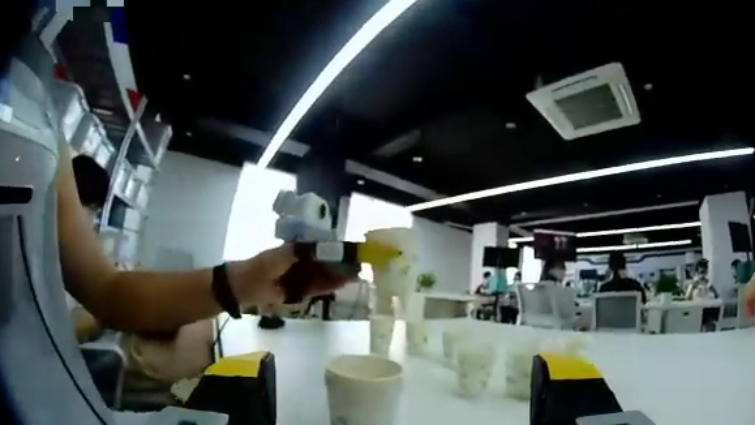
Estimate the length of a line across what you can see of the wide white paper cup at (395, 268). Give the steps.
Real span ≈ 5.0 cm
Opposite edges: (373, 272), (415, 266)
Apparent span = √((415 − 373)² + (272 − 266)²) = 42 px
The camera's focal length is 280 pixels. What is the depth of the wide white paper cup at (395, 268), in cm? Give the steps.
Distance from the camera = focal length × real span / apparent span = 280 × 5.0 / 42 = 33.3 cm
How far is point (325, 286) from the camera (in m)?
0.372
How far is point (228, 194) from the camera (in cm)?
433.5
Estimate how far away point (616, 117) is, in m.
1.832
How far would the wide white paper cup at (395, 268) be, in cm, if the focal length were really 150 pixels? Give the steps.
Distance from the camera = focal length × real span / apparent span = 150 × 5.0 / 42 = 17.9 cm
